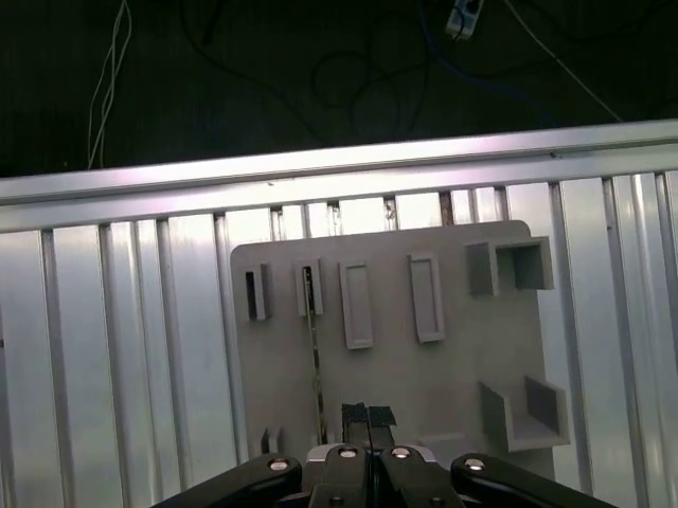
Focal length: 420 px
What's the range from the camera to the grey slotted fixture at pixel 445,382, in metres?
0.285 metres
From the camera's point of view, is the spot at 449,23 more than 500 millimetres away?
yep
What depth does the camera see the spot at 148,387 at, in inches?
11.3 inches
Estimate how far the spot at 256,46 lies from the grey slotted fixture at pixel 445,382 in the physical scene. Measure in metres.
1.115 metres
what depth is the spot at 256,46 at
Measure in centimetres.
113.1 centimetres
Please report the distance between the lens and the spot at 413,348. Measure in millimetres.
285 millimetres
